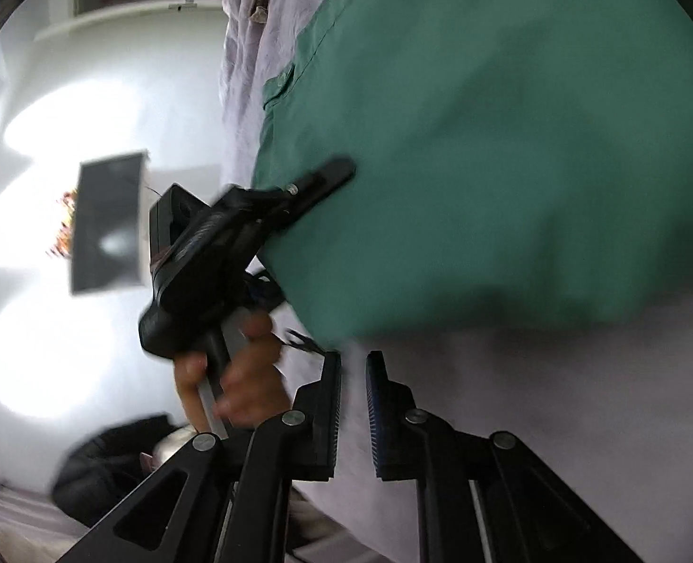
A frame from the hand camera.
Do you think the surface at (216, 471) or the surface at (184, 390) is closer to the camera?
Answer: the surface at (216, 471)
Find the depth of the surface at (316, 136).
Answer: 21.2cm
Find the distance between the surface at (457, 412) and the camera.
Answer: 14.6cm
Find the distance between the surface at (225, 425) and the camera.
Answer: 16.3cm
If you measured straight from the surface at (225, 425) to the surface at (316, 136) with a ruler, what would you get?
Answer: 22.2cm
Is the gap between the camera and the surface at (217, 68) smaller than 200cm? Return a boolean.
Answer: true
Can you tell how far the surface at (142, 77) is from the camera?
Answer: 102.8cm
